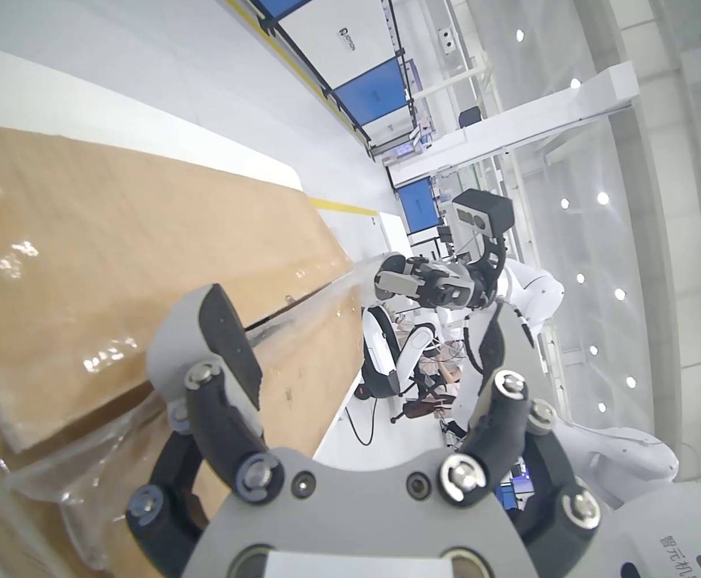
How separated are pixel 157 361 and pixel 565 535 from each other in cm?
11.4

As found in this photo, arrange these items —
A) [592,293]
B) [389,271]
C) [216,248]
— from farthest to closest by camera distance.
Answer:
[592,293] → [389,271] → [216,248]

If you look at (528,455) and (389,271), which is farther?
(389,271)

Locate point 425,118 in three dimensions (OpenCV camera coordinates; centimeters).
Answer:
(148.8, -341.0, 533.2)

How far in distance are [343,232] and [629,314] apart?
548.6cm

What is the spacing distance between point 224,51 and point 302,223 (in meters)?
2.251

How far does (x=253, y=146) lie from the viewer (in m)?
1.841

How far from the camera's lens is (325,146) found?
3.138m

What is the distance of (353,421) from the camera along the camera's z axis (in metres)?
2.142

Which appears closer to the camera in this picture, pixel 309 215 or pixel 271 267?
pixel 271 267

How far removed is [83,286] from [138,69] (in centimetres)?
163.4

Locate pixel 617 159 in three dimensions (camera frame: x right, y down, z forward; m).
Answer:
(4.233, -2.075, 3.898)

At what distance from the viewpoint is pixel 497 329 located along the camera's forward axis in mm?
101

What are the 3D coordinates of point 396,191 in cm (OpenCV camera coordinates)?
(105.1, -221.6, 619.6)

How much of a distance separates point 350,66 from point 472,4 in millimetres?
3346

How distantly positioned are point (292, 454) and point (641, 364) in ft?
23.407

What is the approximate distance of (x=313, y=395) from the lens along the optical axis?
0.238m

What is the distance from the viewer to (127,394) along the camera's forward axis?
3.86 inches

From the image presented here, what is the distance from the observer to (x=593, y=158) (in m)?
4.389

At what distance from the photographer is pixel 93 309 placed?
0.101 m

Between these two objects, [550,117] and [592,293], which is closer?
[550,117]

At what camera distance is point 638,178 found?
362.4 cm

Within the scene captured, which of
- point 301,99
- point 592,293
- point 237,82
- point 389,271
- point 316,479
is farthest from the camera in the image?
point 592,293
